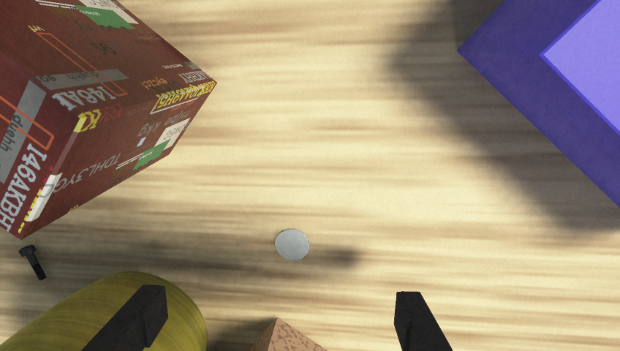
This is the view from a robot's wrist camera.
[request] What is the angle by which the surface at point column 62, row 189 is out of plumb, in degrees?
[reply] ~0 deg
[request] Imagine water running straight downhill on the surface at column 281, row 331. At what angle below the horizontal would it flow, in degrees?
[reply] ~90 deg
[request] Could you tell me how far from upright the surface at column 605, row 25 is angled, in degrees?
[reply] ~90 deg
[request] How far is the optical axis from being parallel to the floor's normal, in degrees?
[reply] ~21 deg
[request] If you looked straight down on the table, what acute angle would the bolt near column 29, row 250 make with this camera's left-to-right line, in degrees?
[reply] ~77 deg
